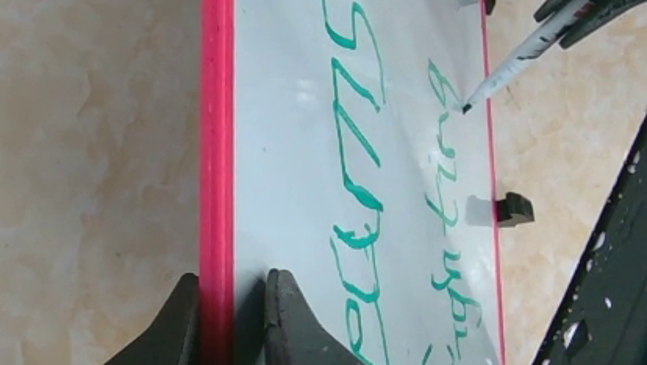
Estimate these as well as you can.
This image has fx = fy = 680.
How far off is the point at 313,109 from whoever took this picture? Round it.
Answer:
18 cm.
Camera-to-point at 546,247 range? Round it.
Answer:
44 cm.
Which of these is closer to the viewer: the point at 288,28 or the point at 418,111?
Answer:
The point at 288,28.
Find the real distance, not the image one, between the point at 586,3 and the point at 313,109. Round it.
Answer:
17 cm.
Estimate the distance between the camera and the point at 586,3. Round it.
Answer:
30 cm.
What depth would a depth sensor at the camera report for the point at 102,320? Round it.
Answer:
34 cm.
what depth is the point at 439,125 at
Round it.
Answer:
31 cm.
